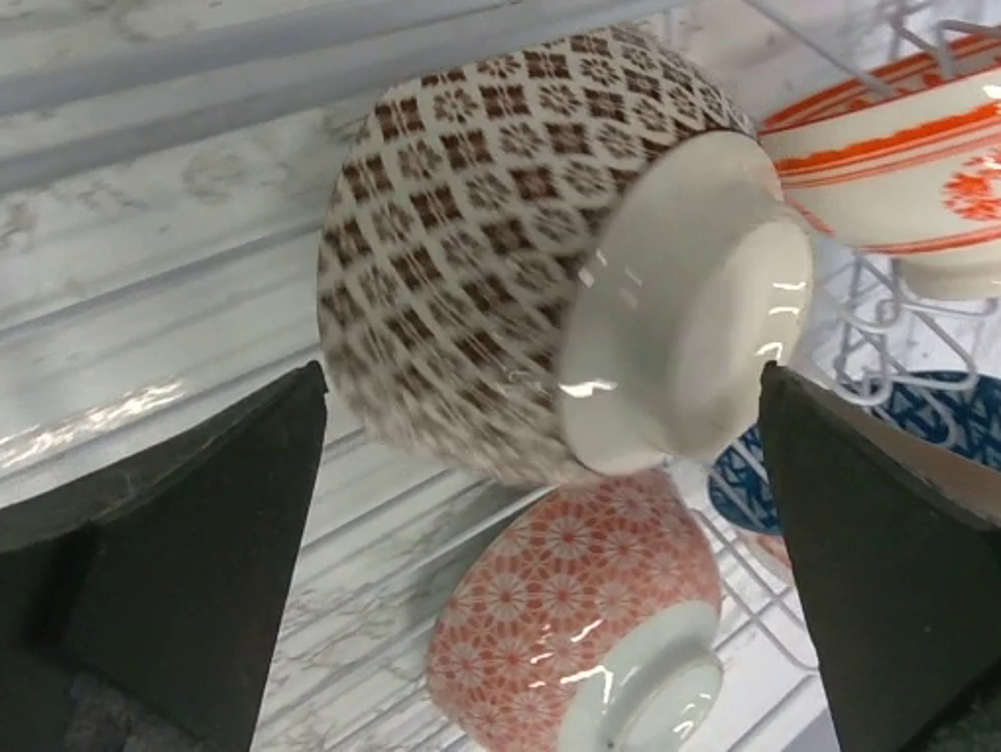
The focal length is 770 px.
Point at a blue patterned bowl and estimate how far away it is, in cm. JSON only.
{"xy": [988, 422], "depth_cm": 25.7}
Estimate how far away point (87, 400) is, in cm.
17.8
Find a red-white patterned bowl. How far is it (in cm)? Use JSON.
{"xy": [573, 644], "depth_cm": 23.1}
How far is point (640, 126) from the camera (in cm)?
13.9
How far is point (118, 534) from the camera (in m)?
0.080
